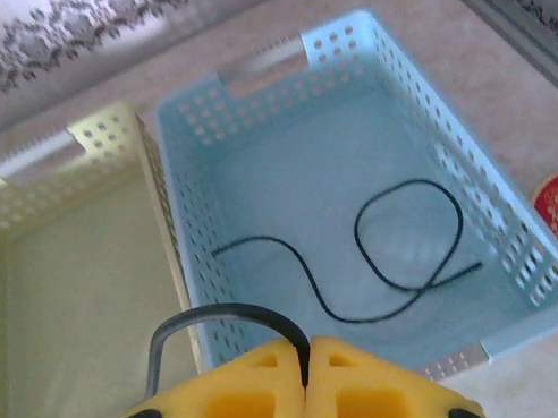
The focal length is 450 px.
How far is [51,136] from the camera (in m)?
0.412

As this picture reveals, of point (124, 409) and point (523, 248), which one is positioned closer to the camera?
point (523, 248)

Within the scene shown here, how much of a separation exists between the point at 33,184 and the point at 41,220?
0.048 meters

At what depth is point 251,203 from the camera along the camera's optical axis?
40.6cm

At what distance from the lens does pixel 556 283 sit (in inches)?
9.63

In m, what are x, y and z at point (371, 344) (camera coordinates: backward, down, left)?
(-0.318, 0.097, -0.066)

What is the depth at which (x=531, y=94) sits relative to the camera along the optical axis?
378mm

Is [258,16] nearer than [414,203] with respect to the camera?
No

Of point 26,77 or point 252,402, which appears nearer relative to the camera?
point 252,402

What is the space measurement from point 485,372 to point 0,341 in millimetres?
404

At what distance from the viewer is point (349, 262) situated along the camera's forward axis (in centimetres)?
35.1

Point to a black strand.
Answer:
(219, 313)

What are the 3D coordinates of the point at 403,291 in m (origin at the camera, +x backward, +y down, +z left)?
(-0.328, 0.061, -0.092)

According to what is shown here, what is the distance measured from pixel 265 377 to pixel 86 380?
353mm

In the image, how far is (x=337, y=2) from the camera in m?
0.516

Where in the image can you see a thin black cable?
(392,286)

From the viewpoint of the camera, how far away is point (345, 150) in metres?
0.404

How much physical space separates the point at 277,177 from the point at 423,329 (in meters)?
0.183

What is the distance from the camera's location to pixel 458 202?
347 millimetres
